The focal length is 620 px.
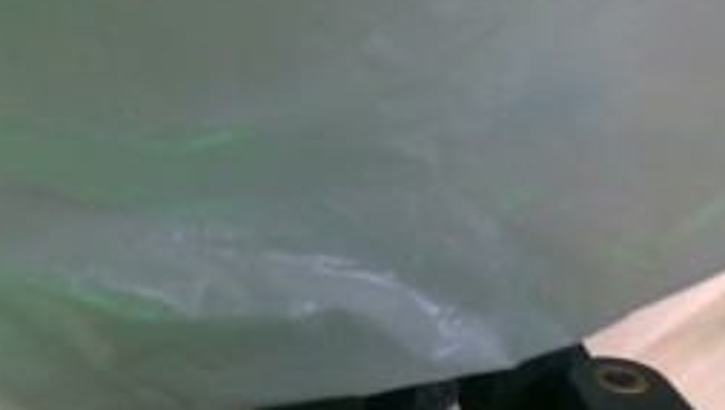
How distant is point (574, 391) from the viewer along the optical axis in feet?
0.23

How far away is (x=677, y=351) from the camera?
16.0 cm

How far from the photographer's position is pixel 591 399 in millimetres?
67

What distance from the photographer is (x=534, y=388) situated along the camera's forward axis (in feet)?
0.25

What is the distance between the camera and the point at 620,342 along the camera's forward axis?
0.521 ft

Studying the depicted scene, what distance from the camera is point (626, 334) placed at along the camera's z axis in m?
0.16

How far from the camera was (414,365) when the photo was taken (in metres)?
0.08
